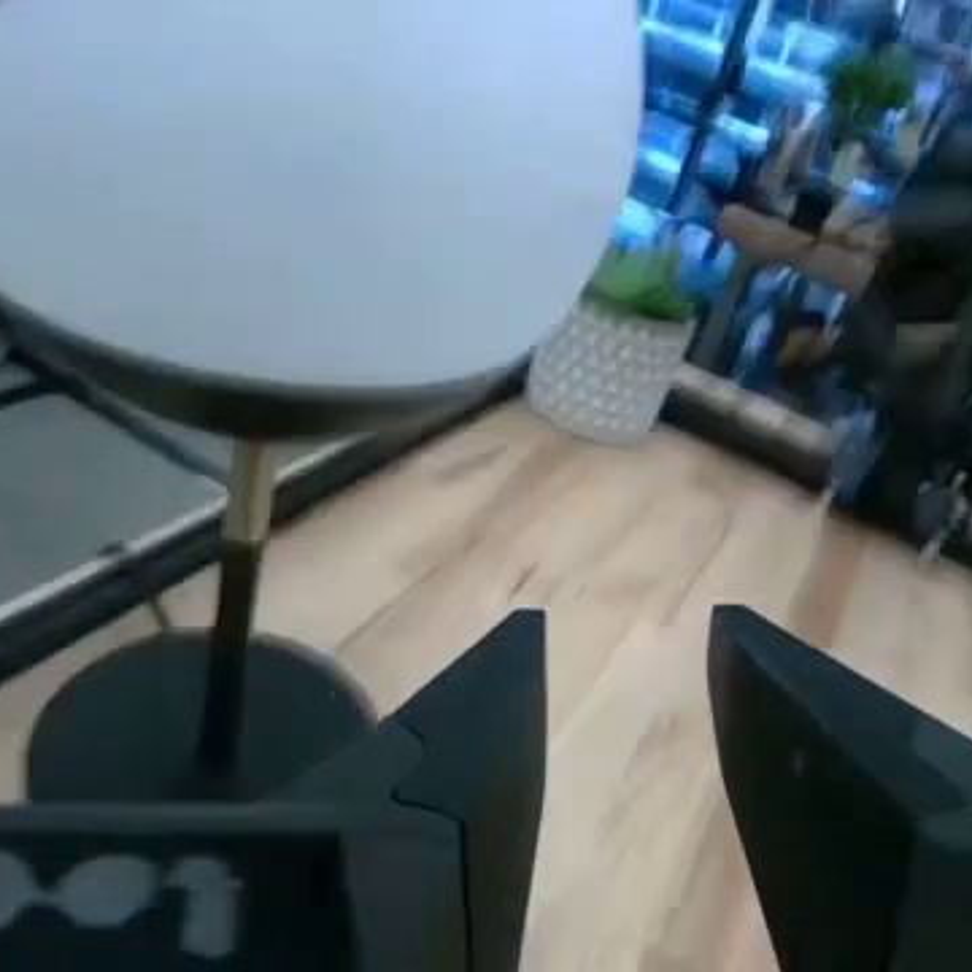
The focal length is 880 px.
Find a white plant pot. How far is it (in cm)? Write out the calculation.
Pixel: (600, 373)
Edge pixels: (579, 432), (623, 316)
Span in pixels = sqrt((623 - 579)^2 + (432 - 316)^2) = 124 px
Physical span: about 11.5 cm
Distance from the camera = focal length * physical span / span in pixels = 880 * 11.5 / 124 = 81.6 cm
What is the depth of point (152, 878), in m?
0.035
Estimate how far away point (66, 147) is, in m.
0.208
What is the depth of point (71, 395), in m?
2.197
